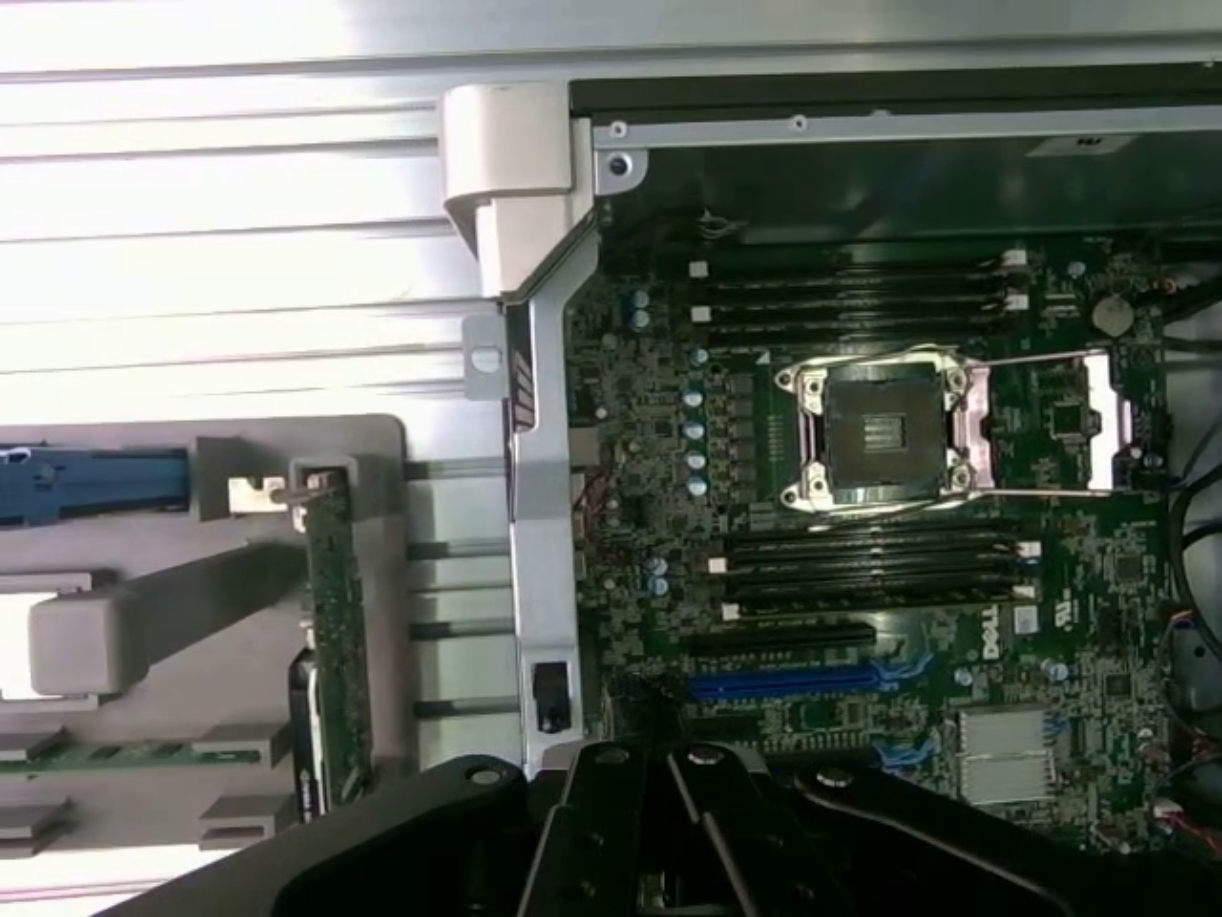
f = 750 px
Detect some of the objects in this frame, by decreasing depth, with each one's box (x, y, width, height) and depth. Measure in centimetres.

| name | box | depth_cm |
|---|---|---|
| blue plastic connector | [687, 653, 245, 50] | 35.9 |
| green computer motherboard | [567, 239, 602, 611] | 35.8 |
| green circuit board card | [304, 470, 68, 342] | 31.0 |
| blue plastic connector | [0, 445, 191, 82] | 23.6 |

